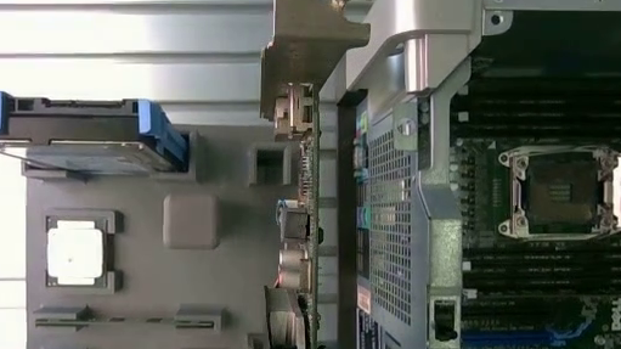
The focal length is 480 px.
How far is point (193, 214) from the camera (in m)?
0.25
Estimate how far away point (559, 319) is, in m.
0.39
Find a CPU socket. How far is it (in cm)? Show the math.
Location: (566, 187)
Edge pixels: (563, 146), (563, 240)
Size in pixels = 240 − 146 = 94 px
Physical size ≈ 7.5 cm
Distance = focal length × physical size ÷ size in pixels = 480 × 7.5 ÷ 94 = 38.3 cm
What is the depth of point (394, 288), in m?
0.29
